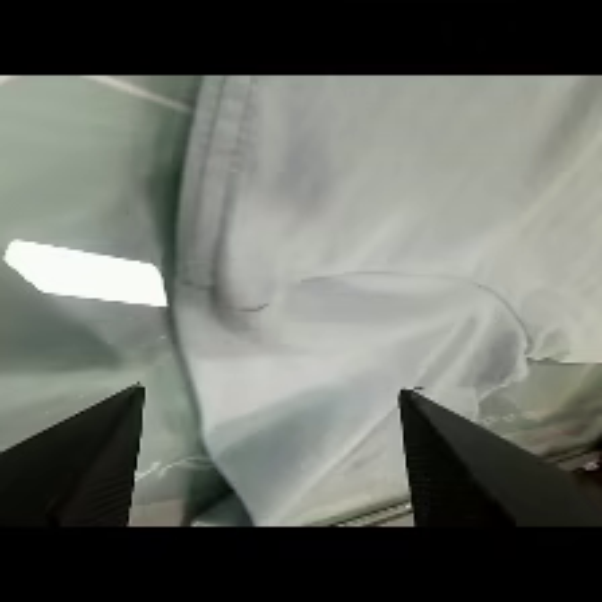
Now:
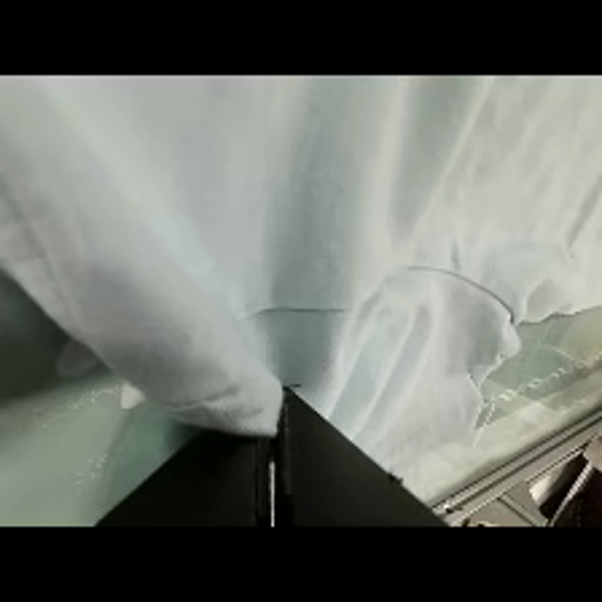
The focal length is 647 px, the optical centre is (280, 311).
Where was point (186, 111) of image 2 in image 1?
[390, 129]
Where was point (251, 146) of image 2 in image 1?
[414, 164]
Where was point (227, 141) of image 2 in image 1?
[403, 157]
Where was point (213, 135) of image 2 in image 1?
[397, 151]
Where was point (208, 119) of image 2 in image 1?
[400, 138]
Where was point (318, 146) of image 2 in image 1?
[453, 176]
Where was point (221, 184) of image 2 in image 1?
[386, 186]
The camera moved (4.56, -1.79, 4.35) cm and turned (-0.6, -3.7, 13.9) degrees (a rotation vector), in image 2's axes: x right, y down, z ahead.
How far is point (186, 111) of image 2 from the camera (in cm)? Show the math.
Match in image 1: (390, 129)
Lens distortion: small
Corrected for the turn = (390, 129) rotated by (0.6, 3.7, -13.9) degrees = (385, 93)
Disparity in x = 385 − 186 = 199 px
Pixels from centre = 385 − 280 = 105 px
Depth = (focal length × move right − pixels from centre × move ahead) / disparity = (647 × 4.56 − 105 × 4.35) / 199 = (2950.32 − 456.75) / 199 = 2493.57 / 199 = 12.5 cm
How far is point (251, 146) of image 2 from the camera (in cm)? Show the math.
Match in image 1: (414, 164)
Lens distortion: small
Corrected for the turn = (414, 164) rotated by (0.6, 3.7, -13.9) degrees = (417, 121)
Disparity in x = 417 − 251 = 166 px
Pixels from centre = 417 − 280 = 137 px
Depth = (focal length × move right − pixels from centre × move ahead) / disparity = (647 × 4.56 − 137 × 4.35) / 166 = (2950.32 − 595.95) / 166 = 2354.37 / 166 = 14.2 cm
